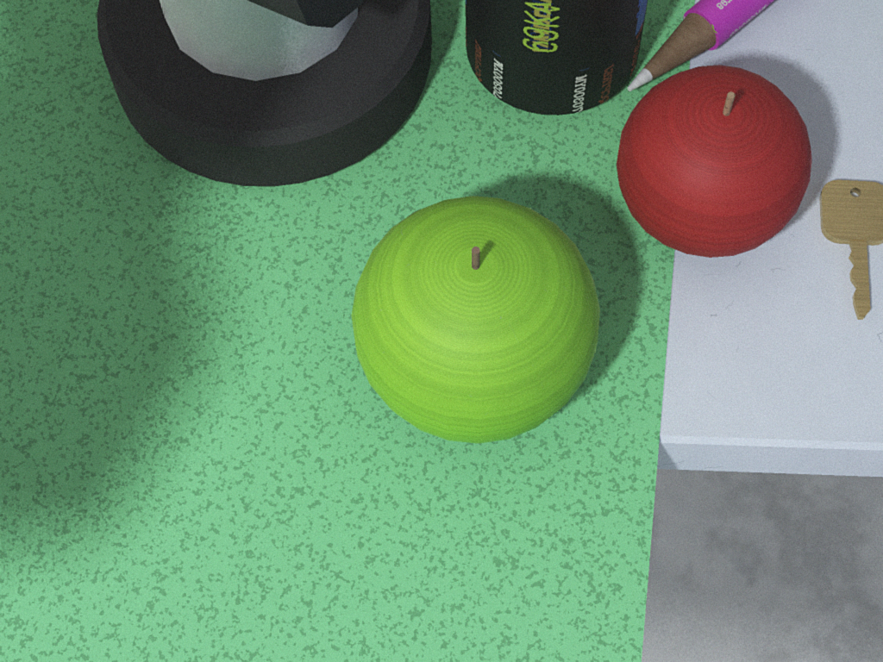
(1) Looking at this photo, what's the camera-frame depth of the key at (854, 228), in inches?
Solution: 21.5 inches or so.
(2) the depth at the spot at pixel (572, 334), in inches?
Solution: Around 18.5 inches.
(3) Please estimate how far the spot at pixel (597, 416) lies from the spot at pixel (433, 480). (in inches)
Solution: Somewhere around 2.4 inches.
